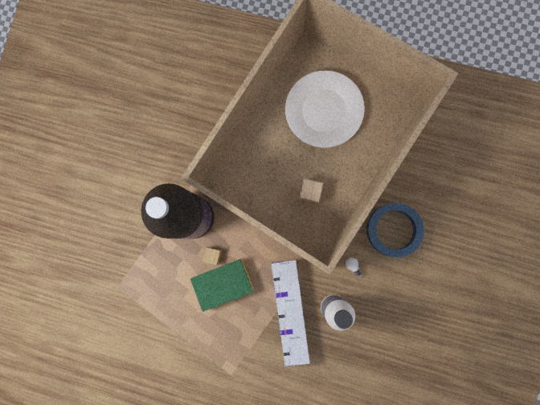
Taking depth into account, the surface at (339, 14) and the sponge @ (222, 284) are 54 cm apart.
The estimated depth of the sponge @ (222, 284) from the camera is 97 cm.
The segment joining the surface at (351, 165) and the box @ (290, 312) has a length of 32 cm.
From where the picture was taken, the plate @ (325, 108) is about 102 cm away.
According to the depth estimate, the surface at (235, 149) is 102 cm from the camera.
